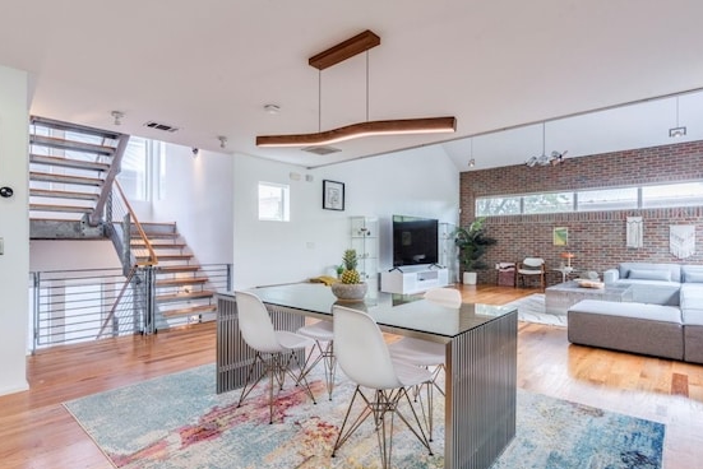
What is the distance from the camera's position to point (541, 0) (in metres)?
2.10

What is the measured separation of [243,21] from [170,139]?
3.00 metres

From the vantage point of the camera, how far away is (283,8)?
2.13 m

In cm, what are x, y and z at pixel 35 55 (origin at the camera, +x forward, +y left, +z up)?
(262, 217, 122)

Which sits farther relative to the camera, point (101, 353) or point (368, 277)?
point (368, 277)

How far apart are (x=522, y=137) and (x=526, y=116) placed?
16.6 feet

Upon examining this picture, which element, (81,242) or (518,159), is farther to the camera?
(518,159)

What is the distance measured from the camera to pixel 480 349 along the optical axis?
1787mm

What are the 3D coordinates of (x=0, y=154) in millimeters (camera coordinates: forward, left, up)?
(2744, 2560, 577)

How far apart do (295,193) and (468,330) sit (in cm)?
487

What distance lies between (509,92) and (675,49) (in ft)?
3.46

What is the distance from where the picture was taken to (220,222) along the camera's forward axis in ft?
18.7

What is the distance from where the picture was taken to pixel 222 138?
4.67m

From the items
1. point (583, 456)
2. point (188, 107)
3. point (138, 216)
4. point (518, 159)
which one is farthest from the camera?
point (518, 159)

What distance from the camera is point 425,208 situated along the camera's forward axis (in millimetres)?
9017

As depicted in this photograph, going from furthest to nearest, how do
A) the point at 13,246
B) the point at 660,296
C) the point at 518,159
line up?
the point at 518,159, the point at 660,296, the point at 13,246

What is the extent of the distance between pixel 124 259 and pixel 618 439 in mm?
5662

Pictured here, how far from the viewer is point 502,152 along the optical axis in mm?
9124

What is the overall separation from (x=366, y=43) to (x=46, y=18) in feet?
6.12

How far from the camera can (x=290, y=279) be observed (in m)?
6.10

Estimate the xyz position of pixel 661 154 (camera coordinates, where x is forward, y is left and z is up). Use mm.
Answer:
(7759, -6092, 1553)

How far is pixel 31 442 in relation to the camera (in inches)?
81.6

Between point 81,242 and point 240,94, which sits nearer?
point 240,94
